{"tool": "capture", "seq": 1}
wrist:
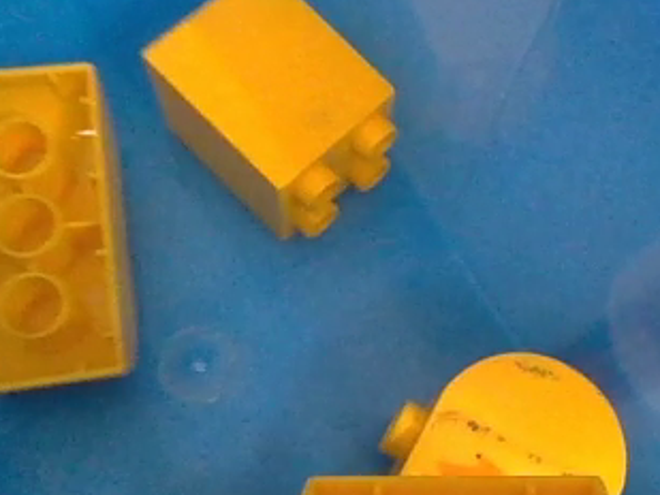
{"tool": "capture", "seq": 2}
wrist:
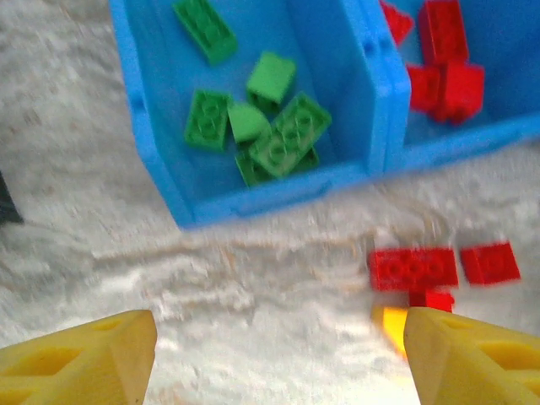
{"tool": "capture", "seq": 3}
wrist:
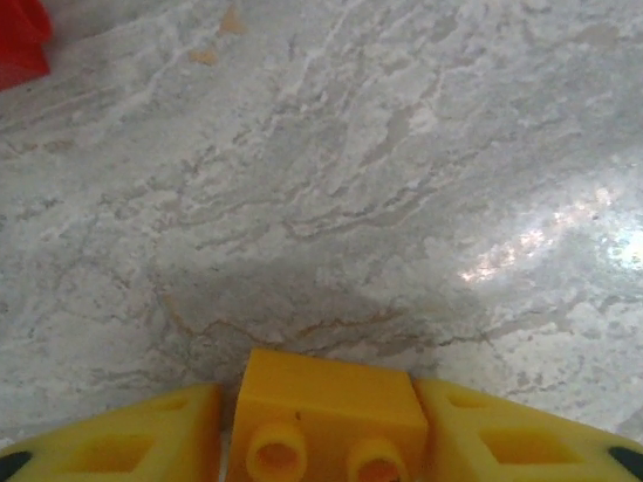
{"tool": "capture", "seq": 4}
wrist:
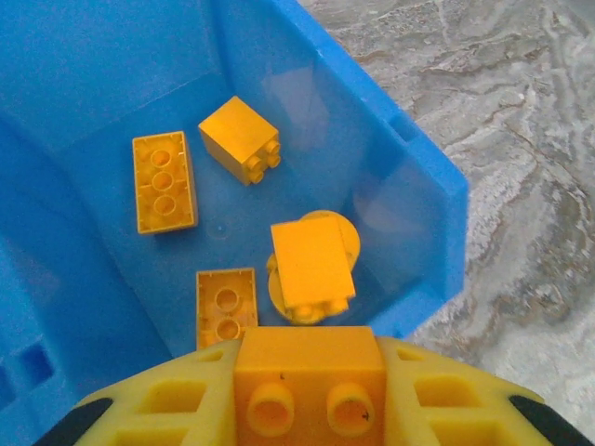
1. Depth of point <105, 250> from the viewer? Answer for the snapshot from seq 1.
16.8 cm
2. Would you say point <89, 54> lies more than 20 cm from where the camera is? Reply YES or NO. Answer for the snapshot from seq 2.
YES
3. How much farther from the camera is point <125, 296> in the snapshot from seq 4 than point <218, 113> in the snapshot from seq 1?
3.4 cm
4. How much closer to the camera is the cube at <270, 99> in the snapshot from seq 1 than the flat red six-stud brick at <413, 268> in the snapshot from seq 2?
9.2 cm
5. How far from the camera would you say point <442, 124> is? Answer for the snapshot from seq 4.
27.3 cm
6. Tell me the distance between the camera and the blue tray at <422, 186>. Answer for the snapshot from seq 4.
13.8 cm
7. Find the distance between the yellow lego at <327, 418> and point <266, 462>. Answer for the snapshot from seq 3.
1.2 cm
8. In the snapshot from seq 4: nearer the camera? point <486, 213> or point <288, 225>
point <288, 225>
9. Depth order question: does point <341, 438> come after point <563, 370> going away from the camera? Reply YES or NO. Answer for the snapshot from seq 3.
NO
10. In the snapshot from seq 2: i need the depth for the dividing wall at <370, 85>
19.8 cm
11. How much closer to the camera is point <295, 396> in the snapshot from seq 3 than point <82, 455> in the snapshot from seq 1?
10.3 cm
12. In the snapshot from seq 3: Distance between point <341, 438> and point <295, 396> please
1.0 cm
